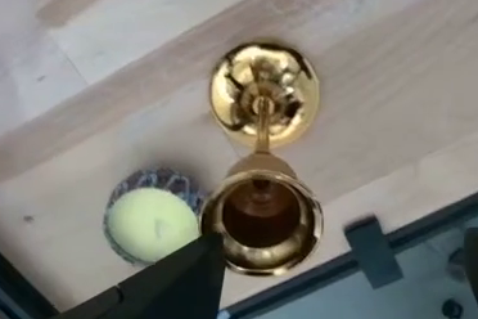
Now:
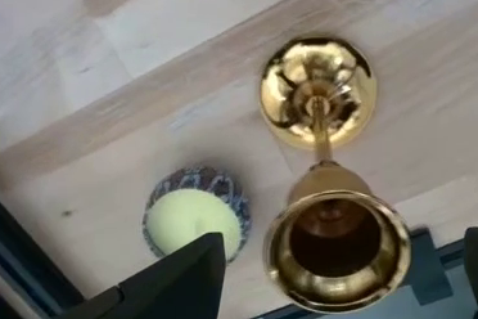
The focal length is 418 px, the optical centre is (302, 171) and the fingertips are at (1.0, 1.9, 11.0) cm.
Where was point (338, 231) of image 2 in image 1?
[269, 212]
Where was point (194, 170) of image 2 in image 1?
[151, 170]
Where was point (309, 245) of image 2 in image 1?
[241, 222]
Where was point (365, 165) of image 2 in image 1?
[313, 159]
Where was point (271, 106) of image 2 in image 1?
[221, 108]
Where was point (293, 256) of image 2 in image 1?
[226, 230]
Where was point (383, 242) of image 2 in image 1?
[302, 217]
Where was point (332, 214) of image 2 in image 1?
[263, 196]
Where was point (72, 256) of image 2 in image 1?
[34, 260]
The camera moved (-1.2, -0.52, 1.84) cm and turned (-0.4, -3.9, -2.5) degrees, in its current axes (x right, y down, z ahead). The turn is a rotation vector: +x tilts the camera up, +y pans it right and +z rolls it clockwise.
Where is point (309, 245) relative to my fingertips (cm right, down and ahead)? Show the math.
In image 1: (241, 222)
Lens distortion: small
Without the rotation = (241, 222) rotated by (0.4, 3.9, 2.5) degrees = (268, 217)
Disparity in x = 268 − 309 = -41 px
Pixels from centre = 268 − 302 = -34 px
Depth = (focal length × move right − pixels from centre × move ahead) / disparity = (418 × (-1.2) − (-34) × 1.84) / (-41) = (-501.6 − (-62.56)) / (-41) = -439.04 / (-41) = 10.7 cm
Right of the camera = (x − centre x) × depth / focal length = (309 − 302) × 10.7 / 418 = 0.2 cm
Down from the camera = (y − centre y) × depth / focal length = (245 − 171) × 10.7 / 418 = 1.9 cm
Offset = (right, down, depth) − fingertips = (0.2, 1.9, 10.7) − (1.0, 1.9, 11.0) = (-0.8, 0.0, -0.3) cm
Between the fingers? yes
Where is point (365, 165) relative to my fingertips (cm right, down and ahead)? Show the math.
In image 1: (313, 159)
Lens distortion: small
Without the rotation = (313, 159) rotated by (0.4, 3.9, 2.5) degrees = (342, 157)
Disparity in x = 342 − 365 = -23 px
Pixels from centre = 342 − 302 = 40 px
Depth = (focal length × move right − pixels from centre × move ahead) / disparity = (418 × (-1.2) − 40 × 1.84) / (-23) = (-501.6 − 73.6) / (-23) = -575.2 / (-23) = 25.0 cm
Right of the camera = (x − centre x) × depth / focal length = (365 − 302) × 25.0 / 418 = 3.8 cm
Down from the camera = (y − centre y) × depth / focal length = (165 − 171) × 25.0 / 418 = -0.4 cm
Offset = (right, down, depth) − fingertips = (3.8, -0.4, 25.0) − (1.0, 1.9, 11.0) = (2.8, -2.3, 14.0) cm
Between the fingers? no
